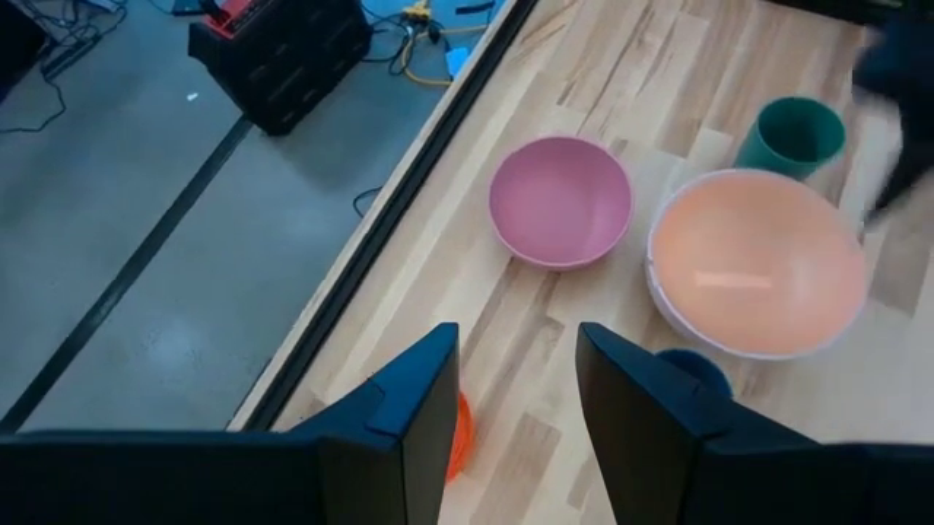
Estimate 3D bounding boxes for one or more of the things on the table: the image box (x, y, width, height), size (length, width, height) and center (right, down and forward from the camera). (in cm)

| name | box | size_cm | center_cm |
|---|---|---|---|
| pink bowl | [489, 137, 144, 133] | [14.7, 12.6, 5.9] | [10.2, -6.4, 52.6] |

